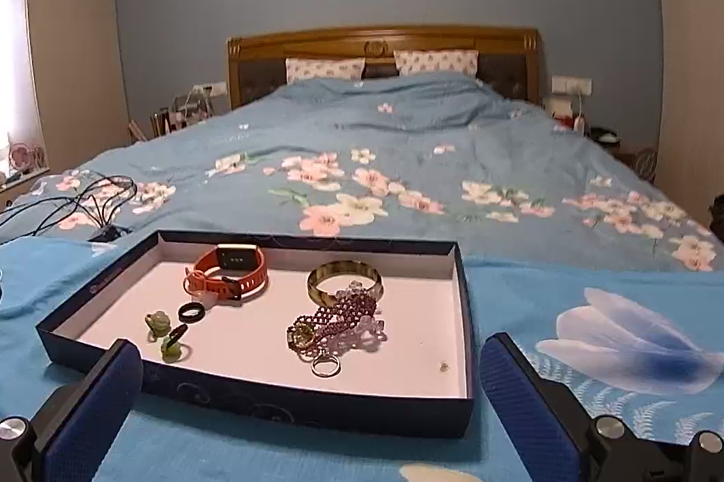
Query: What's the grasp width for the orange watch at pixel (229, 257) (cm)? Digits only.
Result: 7.2
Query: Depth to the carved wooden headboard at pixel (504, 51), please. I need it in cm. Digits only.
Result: 189.6
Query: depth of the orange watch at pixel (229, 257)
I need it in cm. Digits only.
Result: 38.5
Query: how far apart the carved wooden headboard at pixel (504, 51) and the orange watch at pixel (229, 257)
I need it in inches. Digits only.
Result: 82.7
